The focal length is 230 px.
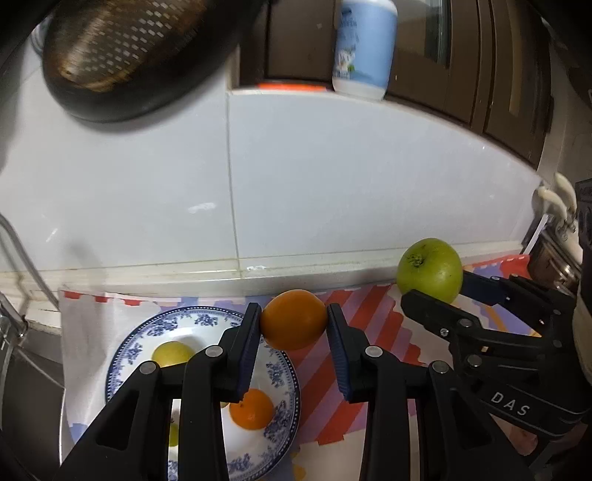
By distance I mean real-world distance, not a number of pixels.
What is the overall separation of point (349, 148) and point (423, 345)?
0.845 feet

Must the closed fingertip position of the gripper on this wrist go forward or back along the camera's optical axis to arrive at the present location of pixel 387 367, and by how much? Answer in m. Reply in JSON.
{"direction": "back", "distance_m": 0.066}

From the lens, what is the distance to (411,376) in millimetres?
64

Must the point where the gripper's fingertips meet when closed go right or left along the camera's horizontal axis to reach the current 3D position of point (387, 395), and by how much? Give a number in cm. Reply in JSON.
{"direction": "right", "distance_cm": 2.8}

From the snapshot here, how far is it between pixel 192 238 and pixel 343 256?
19.0 cm

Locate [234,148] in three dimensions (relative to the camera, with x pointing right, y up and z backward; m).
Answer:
(-0.053, 0.093, -0.185)

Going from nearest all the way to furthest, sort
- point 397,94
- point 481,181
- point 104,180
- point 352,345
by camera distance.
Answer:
1. point 352,345
2. point 104,180
3. point 397,94
4. point 481,181

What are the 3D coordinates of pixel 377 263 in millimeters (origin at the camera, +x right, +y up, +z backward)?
(119, -16, -303)

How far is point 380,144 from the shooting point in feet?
0.665

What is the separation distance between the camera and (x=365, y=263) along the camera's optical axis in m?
0.301

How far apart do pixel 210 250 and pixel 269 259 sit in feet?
0.238

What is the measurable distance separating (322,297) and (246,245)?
121mm

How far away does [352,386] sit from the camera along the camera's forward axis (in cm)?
6.3

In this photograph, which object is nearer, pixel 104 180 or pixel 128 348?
pixel 104 180

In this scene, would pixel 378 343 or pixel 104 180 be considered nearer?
pixel 104 180

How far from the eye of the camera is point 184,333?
24.0cm

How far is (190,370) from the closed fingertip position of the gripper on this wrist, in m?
0.076

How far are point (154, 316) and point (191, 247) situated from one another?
0.105m

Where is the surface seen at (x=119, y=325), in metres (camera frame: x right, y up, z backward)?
(-0.225, -0.095, -0.220)

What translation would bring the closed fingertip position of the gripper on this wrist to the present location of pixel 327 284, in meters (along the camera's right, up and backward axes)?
(0.046, -0.009, -0.169)

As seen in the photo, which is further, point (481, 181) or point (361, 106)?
point (481, 181)

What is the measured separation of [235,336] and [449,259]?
0.449 feet

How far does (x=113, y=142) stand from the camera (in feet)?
0.487

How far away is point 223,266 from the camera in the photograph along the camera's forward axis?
10.63 inches

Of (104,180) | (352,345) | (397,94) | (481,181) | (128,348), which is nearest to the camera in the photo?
(352,345)

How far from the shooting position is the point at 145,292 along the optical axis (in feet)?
0.841

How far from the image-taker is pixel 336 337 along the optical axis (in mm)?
89
